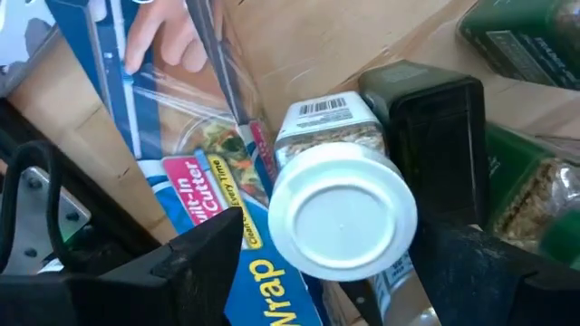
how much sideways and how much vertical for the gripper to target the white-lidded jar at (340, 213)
0.4 centimetres to the right; 1.3 centimetres up
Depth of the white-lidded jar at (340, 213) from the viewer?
8.5 centimetres
